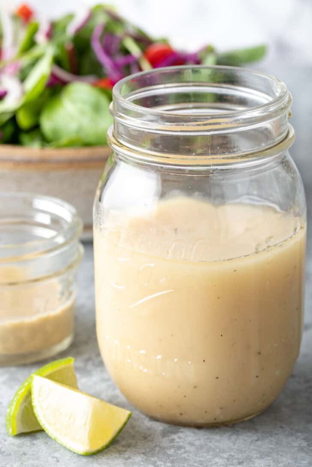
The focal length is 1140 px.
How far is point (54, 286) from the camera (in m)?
0.514
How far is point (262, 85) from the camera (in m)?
0.442
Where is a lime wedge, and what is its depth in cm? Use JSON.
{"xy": [76, 416], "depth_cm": 43.4}
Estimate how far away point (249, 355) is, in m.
0.428
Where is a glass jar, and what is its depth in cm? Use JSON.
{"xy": [200, 245], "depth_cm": 41.4}
